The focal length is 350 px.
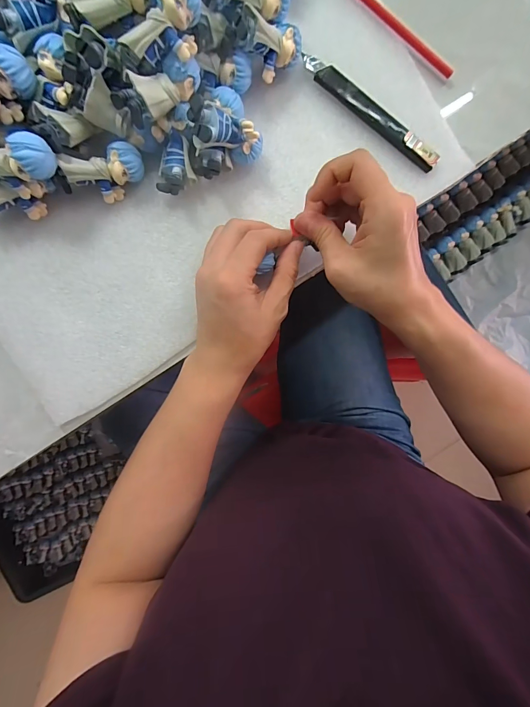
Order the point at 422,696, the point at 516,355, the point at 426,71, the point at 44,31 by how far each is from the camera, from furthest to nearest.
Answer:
the point at 516,355
the point at 426,71
the point at 44,31
the point at 422,696

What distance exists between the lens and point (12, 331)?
267 millimetres

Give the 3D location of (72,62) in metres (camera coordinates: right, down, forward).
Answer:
(-0.122, -0.184, 0.219)

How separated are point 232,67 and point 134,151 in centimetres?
9.5

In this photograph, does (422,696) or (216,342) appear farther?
(216,342)

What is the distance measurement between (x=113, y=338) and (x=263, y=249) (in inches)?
5.50

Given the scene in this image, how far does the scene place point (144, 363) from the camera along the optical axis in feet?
0.911

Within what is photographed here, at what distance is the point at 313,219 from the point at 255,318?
8.3 cm

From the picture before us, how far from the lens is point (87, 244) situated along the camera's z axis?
272 mm

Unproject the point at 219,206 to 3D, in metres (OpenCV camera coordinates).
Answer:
(-0.037, -0.120, 0.282)

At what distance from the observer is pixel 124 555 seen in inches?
9.85

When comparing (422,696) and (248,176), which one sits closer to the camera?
(422,696)

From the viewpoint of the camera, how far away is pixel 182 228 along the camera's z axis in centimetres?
28.0

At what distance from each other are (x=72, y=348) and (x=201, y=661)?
0.221m

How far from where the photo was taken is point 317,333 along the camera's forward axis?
51.0 cm

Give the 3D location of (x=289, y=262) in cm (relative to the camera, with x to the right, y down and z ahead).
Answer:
(1.8, -6.7, 25.5)

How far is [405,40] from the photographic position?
0.295m

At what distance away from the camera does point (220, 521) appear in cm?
25.5

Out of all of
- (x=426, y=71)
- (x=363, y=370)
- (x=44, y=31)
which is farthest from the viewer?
(x=363, y=370)

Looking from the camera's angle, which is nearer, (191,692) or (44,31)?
(191,692)

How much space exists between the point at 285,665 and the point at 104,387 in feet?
0.702

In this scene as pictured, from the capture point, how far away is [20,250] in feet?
0.881

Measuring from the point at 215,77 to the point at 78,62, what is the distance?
0.093 meters
